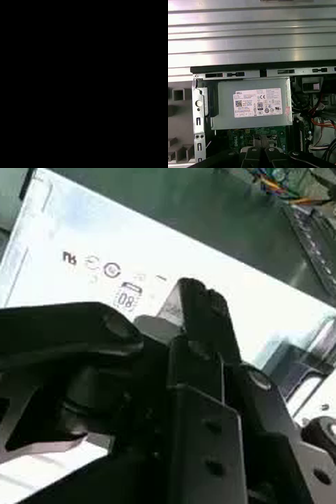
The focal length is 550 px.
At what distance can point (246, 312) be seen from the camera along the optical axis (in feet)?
0.743

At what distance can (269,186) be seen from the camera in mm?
274

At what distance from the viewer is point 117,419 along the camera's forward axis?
4.45 inches

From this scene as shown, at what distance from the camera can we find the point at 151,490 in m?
0.083

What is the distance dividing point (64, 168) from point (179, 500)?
16.4cm

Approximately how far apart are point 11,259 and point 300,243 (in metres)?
0.149

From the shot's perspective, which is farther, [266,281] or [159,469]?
[266,281]

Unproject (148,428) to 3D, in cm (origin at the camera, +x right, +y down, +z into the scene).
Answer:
(-0.4, 1.7, 10.2)

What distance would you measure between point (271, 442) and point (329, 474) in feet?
0.037

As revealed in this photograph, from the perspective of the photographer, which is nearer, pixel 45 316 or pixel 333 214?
pixel 45 316

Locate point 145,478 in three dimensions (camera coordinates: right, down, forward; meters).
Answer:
(-0.004, 0.022, 0.086)

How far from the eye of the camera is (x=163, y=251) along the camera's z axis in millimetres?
214

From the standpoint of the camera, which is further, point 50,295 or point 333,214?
point 333,214

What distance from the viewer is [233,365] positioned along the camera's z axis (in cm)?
12.4

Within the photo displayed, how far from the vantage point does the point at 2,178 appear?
347 millimetres

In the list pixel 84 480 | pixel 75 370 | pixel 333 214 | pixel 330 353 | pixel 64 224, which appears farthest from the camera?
pixel 333 214

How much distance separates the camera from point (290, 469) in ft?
0.301

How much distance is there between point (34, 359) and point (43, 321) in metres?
0.012

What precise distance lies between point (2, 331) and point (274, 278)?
143mm

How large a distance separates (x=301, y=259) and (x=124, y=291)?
0.092m

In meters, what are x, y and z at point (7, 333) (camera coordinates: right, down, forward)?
(-0.028, 0.000, 0.097)

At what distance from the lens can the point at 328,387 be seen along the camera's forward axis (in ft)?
0.746

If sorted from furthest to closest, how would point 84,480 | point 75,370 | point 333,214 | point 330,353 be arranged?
point 333,214 → point 330,353 → point 75,370 → point 84,480
